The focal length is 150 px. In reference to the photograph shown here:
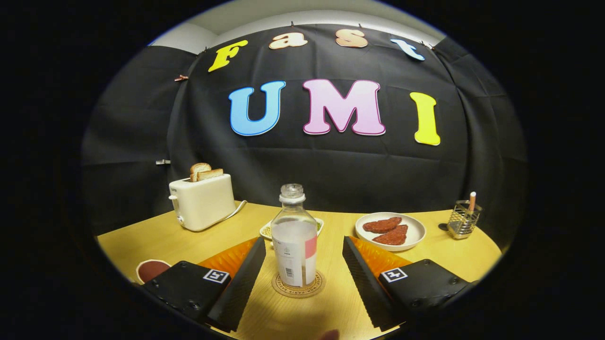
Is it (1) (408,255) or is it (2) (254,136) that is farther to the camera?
(2) (254,136)

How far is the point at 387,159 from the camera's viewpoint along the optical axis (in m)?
0.578

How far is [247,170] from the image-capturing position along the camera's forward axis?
71.6 centimetres

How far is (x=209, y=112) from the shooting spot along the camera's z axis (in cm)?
71.9

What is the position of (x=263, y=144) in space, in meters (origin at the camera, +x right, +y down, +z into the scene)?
(-0.199, -0.167, 0.677)

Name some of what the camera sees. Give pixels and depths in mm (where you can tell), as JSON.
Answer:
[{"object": "cream toaster", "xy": [202, 201], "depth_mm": 375}, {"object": "yellow wooden desk", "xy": [142, 241]}, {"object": "white plate", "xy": [390, 230], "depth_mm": 360}, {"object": "small dish", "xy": [319, 225]}, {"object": "wire holder", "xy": [463, 219]}, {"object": "clear bottle", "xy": [294, 236]}]

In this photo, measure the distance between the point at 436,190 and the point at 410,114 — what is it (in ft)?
1.398

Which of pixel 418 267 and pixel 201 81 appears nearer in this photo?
pixel 418 267

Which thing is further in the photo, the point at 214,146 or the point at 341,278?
the point at 214,146

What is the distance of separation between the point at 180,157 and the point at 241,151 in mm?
587

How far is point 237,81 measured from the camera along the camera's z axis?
654 millimetres

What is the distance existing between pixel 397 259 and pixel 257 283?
213 mm

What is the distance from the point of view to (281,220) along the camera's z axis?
0.155 meters

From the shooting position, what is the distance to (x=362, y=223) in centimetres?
40.9

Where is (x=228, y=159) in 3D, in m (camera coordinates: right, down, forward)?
(-0.400, -0.096, 0.723)

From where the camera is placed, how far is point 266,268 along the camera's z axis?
22.0 cm

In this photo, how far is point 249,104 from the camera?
2.166 feet

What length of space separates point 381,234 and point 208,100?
1139mm
